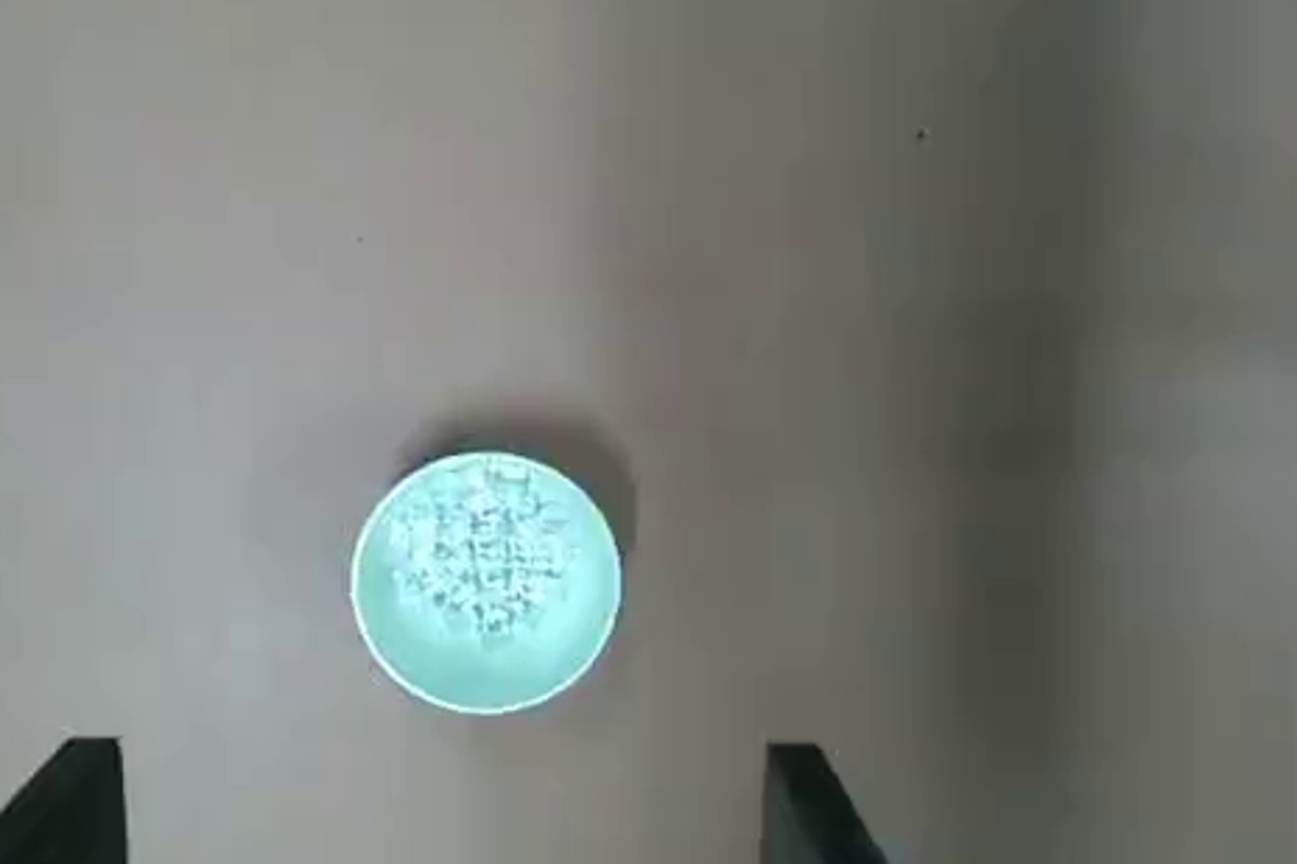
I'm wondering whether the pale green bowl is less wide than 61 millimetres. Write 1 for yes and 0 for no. 0
